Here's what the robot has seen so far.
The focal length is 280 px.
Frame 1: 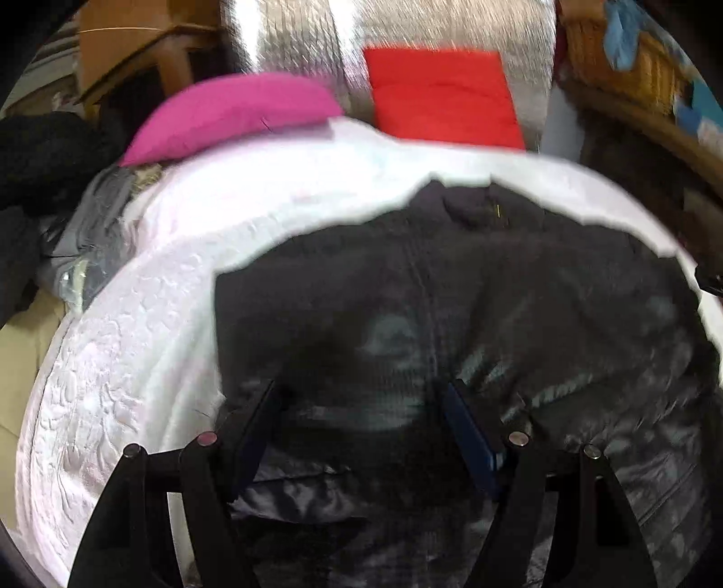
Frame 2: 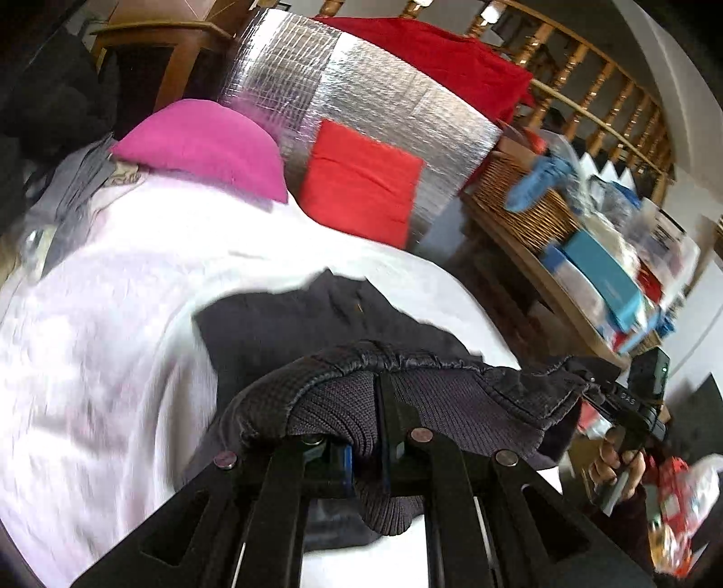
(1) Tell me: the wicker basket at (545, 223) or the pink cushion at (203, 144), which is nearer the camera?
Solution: the pink cushion
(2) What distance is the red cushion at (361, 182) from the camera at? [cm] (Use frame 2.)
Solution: 85.0 cm
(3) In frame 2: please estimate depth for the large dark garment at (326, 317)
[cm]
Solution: 45.4 cm
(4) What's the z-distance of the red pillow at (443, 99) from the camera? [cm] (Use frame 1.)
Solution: 50.7 cm
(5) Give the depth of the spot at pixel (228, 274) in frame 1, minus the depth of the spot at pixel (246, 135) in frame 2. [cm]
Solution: -28.4 cm
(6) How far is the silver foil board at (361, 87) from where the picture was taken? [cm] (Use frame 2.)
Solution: 72.4 cm
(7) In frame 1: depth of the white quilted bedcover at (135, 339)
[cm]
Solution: 22.4 cm
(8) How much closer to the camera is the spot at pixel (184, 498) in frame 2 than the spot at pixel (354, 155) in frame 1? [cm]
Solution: 33.8 cm
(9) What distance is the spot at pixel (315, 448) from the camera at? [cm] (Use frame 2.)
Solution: 7.4 cm
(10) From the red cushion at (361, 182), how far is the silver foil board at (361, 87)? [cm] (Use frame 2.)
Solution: 36.2 cm
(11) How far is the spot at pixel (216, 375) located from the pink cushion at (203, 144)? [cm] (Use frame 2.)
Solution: 44.3 cm
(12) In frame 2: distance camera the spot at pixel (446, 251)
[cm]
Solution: 129.7 cm
